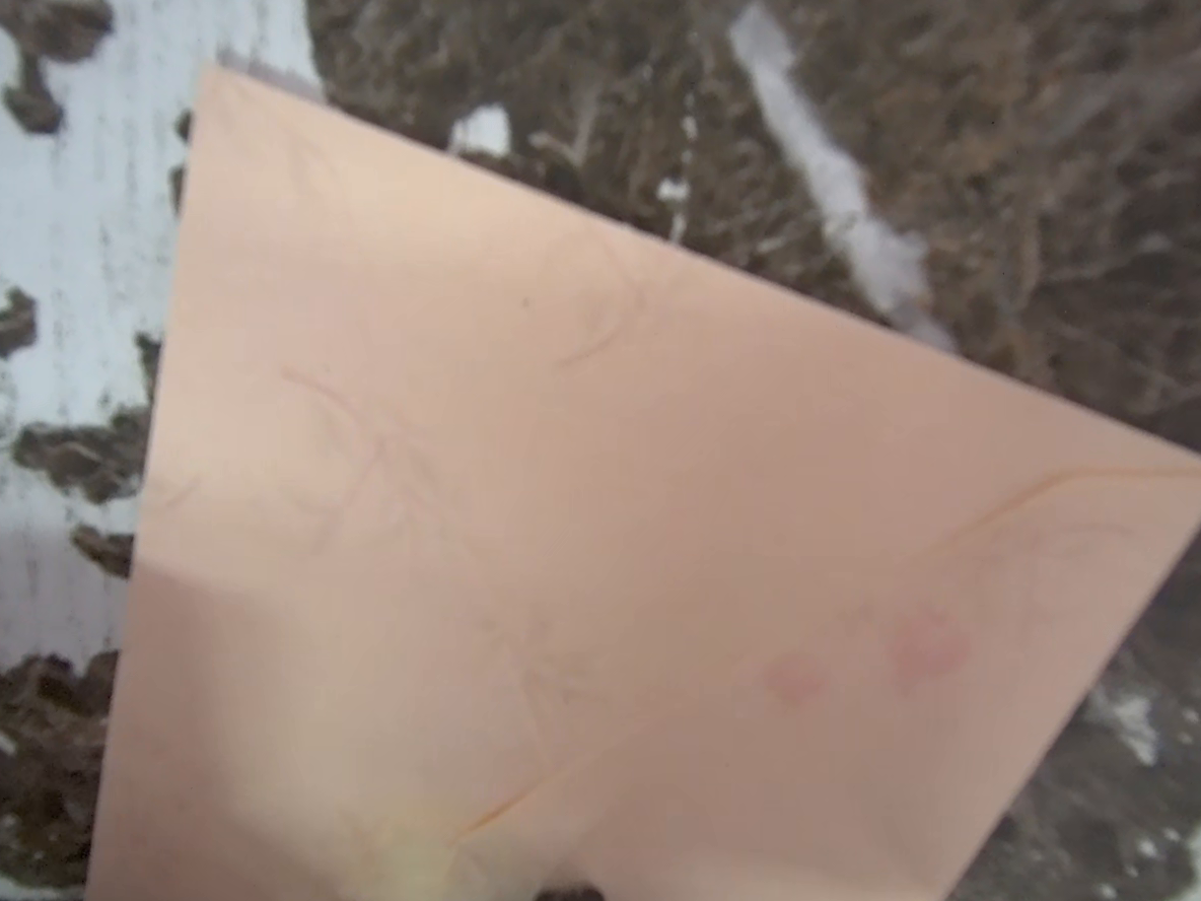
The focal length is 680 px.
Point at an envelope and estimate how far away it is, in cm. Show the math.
Position in the image: (626, 581)
Edges: (136, 553), (956, 879)
Size in pixels = sqrt((956 - 136)^2 + (879 - 553)^2) = 882 px
True size: about 11.3 cm
Depth = focal length * true size / size in pixels = 680 * 11.3 / 882 = 8.7 cm
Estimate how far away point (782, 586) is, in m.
0.079
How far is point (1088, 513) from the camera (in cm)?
7.5
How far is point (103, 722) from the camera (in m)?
0.094
